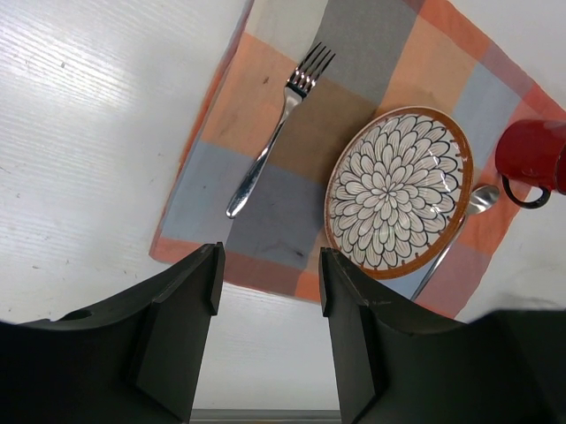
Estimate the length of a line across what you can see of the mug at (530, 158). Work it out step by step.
Physical span ≈ 11.9 cm
Opposite edges: (530, 118), (530, 208)
Span in the image = 208 - 118 = 90 px
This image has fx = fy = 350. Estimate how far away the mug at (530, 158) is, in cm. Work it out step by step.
Distance from the camera = focal length × physical span / span in the image = 350 × 11.9 / 90 = 46.3 cm
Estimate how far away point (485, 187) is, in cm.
46.7
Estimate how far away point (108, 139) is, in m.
0.302
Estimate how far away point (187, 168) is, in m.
0.329
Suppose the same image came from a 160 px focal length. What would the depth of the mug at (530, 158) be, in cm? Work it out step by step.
Distance from the camera = focal length × physical span / span in the image = 160 × 11.9 / 90 = 21.2 cm
